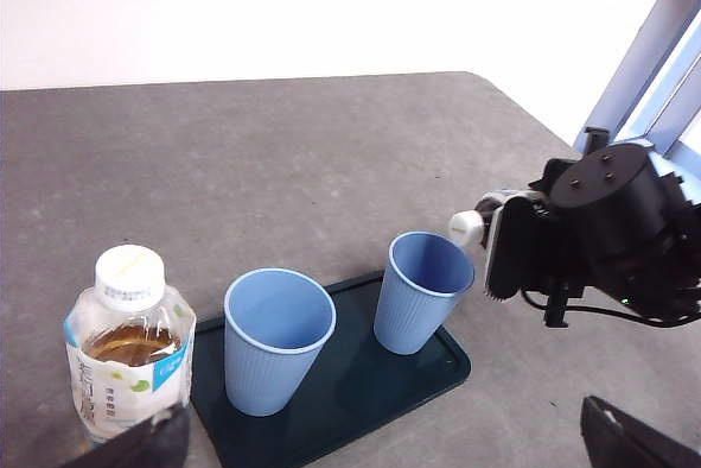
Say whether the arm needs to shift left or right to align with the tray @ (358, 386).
Left.
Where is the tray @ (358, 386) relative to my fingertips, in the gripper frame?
Left: 2.9 cm, down: 19.9 cm, forward: 34.2 cm.
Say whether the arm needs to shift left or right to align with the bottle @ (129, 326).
Left.
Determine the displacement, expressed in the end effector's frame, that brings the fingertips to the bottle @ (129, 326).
Left: 13.2 cm, down: 4.4 cm, forward: 14.5 cm.
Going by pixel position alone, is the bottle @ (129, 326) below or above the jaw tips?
Above.
